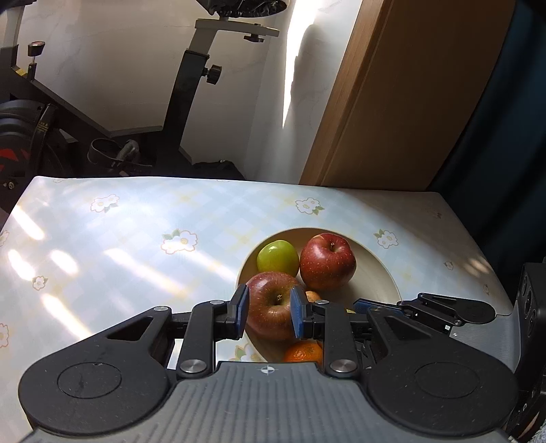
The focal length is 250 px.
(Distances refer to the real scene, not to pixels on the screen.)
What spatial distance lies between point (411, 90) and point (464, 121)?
187 mm

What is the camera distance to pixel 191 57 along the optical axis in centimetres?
46.9

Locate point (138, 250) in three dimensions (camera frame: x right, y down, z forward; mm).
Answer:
(-150, 24, 266)

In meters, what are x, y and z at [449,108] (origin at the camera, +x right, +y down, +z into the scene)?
(0.344, -0.231, 0.353)

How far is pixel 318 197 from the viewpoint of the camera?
398mm

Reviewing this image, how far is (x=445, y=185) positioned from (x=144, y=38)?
1039 mm

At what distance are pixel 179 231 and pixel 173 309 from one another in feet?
0.334

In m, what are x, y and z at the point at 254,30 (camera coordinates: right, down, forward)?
(-0.032, -0.450, 0.446)

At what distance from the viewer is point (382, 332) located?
75 millimetres

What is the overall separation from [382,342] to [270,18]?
0.883 meters

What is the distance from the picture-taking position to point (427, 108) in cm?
35.0

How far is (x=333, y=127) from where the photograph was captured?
1.246 ft

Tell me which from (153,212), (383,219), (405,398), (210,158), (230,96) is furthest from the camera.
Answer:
(210,158)

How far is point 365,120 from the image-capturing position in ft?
1.177

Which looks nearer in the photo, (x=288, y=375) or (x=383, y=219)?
(x=288, y=375)

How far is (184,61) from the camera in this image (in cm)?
47.3

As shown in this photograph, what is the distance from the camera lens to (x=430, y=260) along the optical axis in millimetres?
353

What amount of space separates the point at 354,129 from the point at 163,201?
309 millimetres

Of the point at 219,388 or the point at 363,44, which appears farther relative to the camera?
the point at 363,44

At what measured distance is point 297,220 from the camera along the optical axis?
351mm

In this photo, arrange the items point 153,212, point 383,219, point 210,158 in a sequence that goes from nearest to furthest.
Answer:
point 153,212
point 383,219
point 210,158

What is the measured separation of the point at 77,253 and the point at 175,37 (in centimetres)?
80.9

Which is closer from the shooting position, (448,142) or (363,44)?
(363,44)
